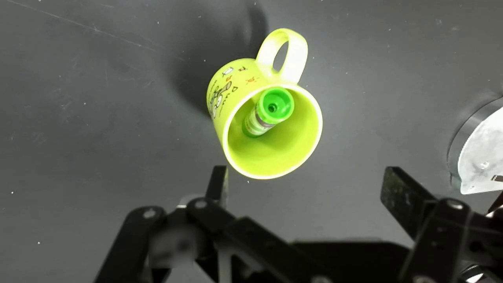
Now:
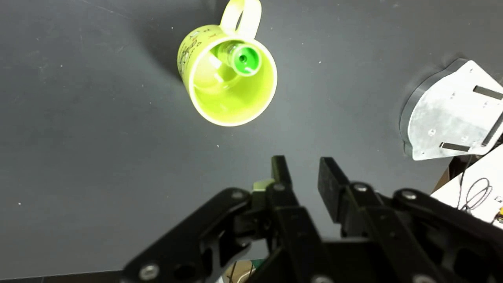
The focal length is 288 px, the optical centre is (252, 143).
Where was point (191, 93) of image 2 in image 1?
[224, 144]
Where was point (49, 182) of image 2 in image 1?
[70, 220]
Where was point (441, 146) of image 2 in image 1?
[493, 179]
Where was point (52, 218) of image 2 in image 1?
[72, 255]
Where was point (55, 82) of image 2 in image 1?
[77, 120]
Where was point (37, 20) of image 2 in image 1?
[60, 57]
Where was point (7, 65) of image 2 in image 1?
[28, 103]
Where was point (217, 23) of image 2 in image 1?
[253, 58]
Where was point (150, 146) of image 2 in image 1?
[175, 182]
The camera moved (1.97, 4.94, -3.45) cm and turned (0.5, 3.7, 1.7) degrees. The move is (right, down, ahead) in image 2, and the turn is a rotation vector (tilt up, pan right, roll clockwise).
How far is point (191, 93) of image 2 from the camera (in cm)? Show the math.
Match in image 1: (224, 144)
Lens distortion: small
Corrected for the turn = (224, 144) rotated by (-0.5, -3.7, -1.7) degrees = (205, 148)
Disparity in y = 148 - 93 = 55 px
Pixels from centre = 148 - 143 = 5 px
Depth = (focal length · move down - pixels from centre · move ahead) / disparity = (288 · 4.94 - 5 · (-3.45)) / 55 = (1422.72 - (-17.25)) / 55 = 1439.97 / 55 = 26.2 cm
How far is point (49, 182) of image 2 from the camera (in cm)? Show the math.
Match in image 1: (70, 220)
Lens distortion: small
Corrected for the turn = (70, 220) rotated by (-0.5, -3.7, -1.7) degrees = (45, 232)
Disparity in y = 232 - 182 = 50 px
Pixels from centre = 232 - 143 = 89 px
Depth = (focal length · move down - pixels from centre · move ahead) / disparity = (288 · 4.94 - 89 · (-3.45)) / 50 = (1422.72 - (-307.05)) / 50 = 1729.77 / 50 = 34.6 cm
